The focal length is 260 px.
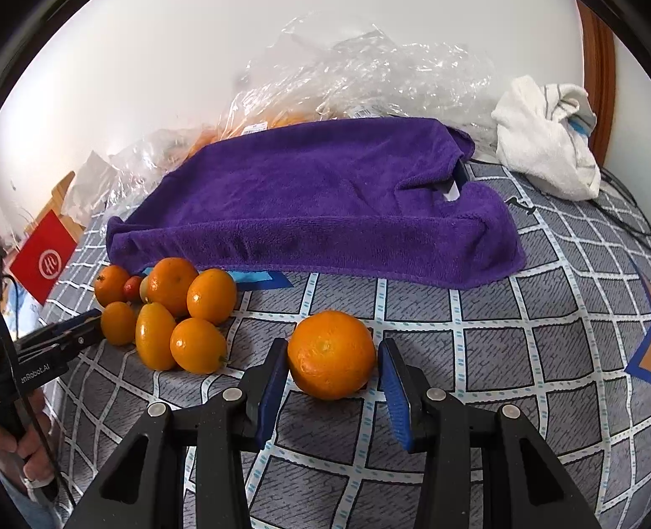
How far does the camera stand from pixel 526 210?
16.1 cm

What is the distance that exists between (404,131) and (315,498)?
1.059 feet

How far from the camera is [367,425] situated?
95mm

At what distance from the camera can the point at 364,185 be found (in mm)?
217

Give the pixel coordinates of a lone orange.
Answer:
(330, 354)

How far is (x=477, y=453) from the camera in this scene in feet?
0.250

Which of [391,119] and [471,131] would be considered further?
[471,131]

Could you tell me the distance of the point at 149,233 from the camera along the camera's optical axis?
0.184 meters

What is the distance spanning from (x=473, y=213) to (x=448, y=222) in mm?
17

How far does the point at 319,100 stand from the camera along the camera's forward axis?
35.5 cm

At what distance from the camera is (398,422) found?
0.071 metres

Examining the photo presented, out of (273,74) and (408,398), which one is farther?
(273,74)

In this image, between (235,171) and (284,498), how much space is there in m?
0.333

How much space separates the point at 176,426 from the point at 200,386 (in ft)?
0.225

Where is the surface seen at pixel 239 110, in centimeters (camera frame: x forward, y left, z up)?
(37.6, 15.0, 26.9)

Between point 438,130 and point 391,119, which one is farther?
point 391,119

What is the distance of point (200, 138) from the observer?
0.381 metres

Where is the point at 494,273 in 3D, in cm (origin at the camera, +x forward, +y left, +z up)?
(13.1, -10.0, -0.4)
